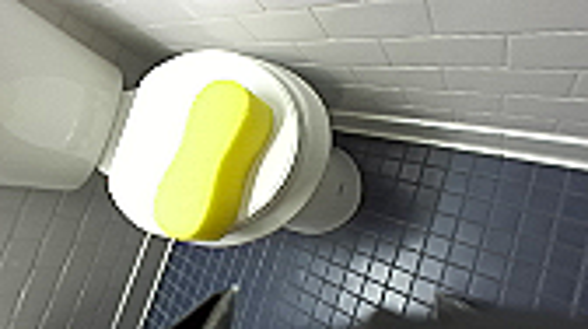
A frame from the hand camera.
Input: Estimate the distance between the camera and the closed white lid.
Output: 0.641 m.
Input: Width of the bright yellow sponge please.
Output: 0.113 m.
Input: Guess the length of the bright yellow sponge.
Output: 0.217 m.
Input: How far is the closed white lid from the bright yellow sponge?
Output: 0.304 m.
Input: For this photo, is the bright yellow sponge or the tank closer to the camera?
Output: The bright yellow sponge.
